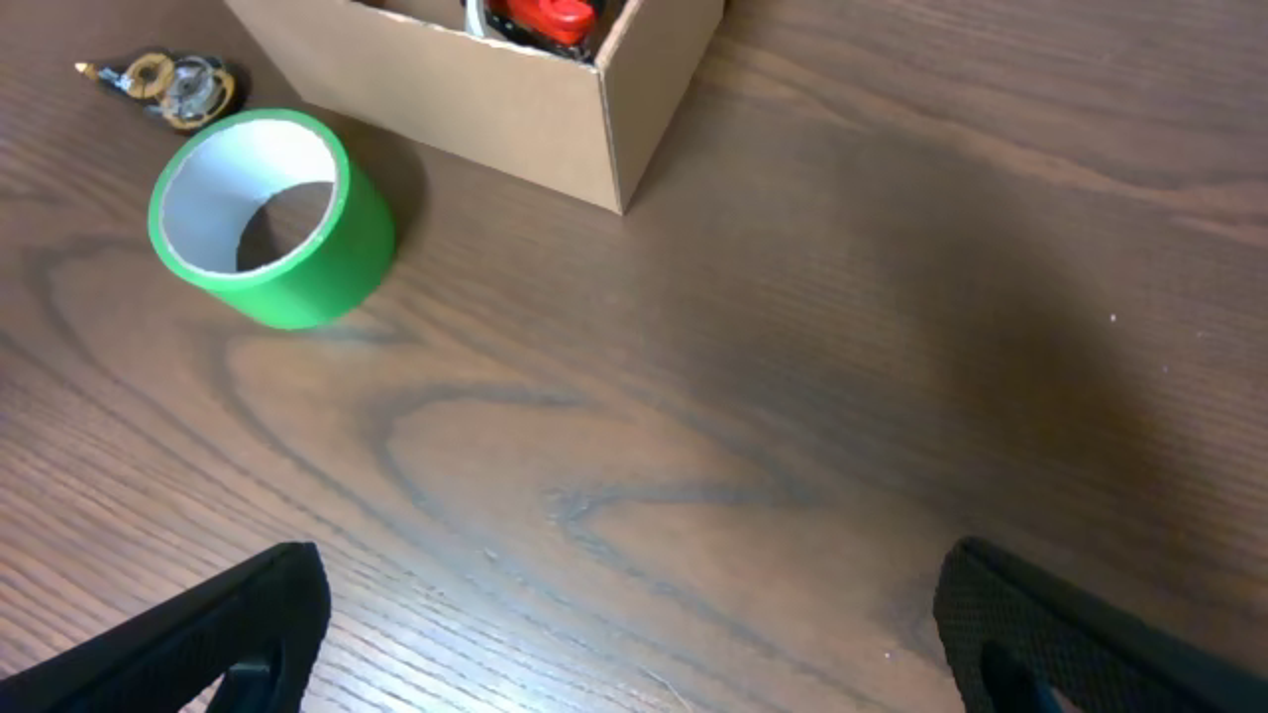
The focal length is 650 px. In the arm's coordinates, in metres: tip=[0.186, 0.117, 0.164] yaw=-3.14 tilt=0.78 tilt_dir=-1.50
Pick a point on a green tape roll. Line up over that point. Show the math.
Green tape roll: at (270, 149)
Going straight down, the gripper lands at: (658, 586)
Error right in the image ≈ -0.181 m
Error up in the image ≈ 0.193 m
Image right, in the arm's axes = (cos(yaw), sin(yaw)) = (cos(-3.14), sin(-3.14)) = (-1.000, -0.002)
Image up, in the arm's axes = (-sin(yaw), cos(yaw)) = (0.002, -1.000)
Move = error right * image right + error up * image up = -0.181 * (-1.000, -0.002) + 0.193 * (0.002, -1.000) = (0.181, -0.193) m
Goal = tip + move = (0.186, 0.117) + (0.181, -0.193) = (0.367, -0.076) m
Distance to move = sqrt(0.181^2 + (-0.193)^2) = 0.265 m
Lined up already (within 0.02 m)? 0.265 >= 0.02, so no
